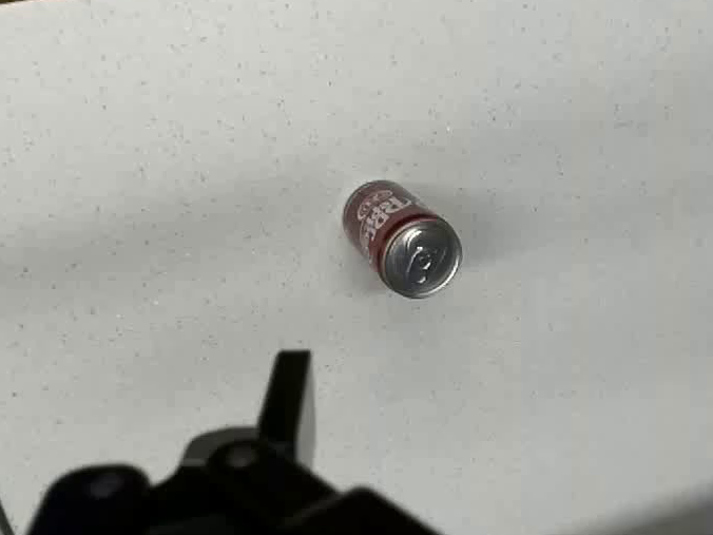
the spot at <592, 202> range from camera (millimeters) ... 629
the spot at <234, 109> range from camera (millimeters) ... 531
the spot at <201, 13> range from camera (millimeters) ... 507
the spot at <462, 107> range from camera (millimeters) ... 573
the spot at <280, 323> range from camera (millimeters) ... 592
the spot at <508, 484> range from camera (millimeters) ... 708
